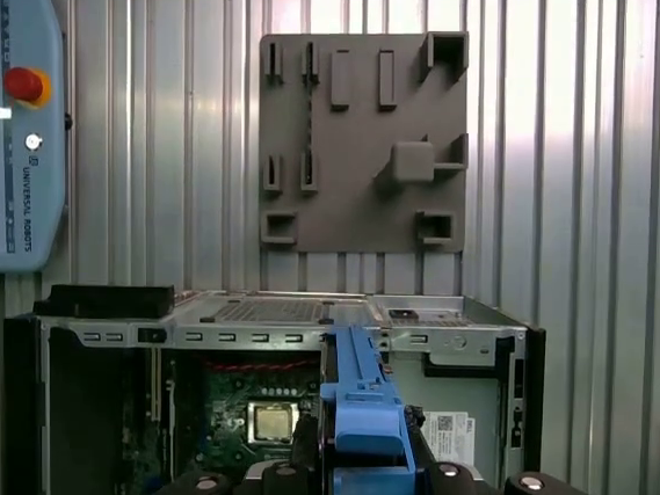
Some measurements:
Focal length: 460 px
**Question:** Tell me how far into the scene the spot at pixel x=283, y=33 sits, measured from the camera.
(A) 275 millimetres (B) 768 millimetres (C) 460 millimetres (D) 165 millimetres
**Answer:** (C) 460 millimetres

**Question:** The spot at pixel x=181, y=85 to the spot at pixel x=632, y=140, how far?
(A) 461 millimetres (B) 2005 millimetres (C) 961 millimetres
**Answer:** (A) 461 millimetres

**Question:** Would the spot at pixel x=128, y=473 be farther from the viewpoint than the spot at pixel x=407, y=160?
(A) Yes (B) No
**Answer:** (A) Yes

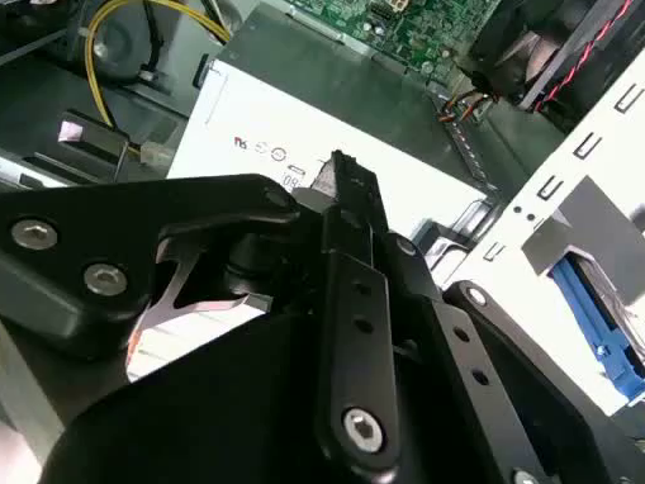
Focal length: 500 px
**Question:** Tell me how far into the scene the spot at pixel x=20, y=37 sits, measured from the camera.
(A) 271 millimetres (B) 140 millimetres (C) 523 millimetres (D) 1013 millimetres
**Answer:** (A) 271 millimetres

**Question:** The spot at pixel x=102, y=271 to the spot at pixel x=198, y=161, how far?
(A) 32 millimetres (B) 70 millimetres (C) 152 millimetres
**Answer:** (C) 152 millimetres

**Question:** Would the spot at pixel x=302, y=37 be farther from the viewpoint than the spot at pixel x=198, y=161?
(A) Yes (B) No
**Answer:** (A) Yes

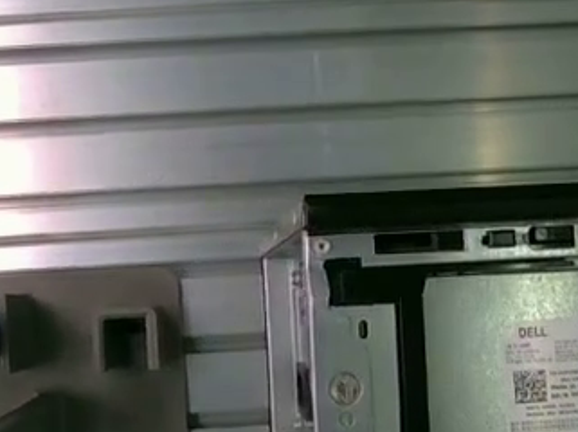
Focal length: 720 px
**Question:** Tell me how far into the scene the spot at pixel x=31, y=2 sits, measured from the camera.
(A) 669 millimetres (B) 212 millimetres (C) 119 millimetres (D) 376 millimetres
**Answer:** (D) 376 millimetres

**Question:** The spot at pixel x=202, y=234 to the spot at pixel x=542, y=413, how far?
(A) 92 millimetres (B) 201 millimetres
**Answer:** (B) 201 millimetres

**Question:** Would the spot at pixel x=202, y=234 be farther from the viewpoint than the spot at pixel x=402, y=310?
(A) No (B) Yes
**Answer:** (B) Yes

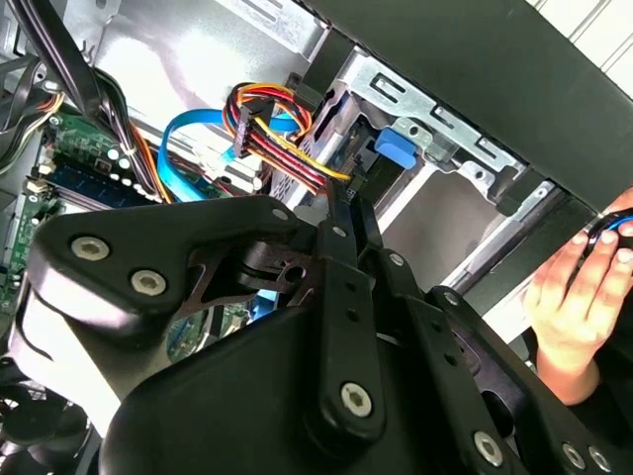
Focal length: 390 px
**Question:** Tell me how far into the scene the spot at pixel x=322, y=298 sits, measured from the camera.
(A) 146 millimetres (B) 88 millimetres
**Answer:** (B) 88 millimetres

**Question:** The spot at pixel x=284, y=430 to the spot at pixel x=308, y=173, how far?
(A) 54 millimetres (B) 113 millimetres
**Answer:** (B) 113 millimetres

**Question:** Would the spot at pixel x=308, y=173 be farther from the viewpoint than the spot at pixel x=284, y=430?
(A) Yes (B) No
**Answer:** (A) Yes

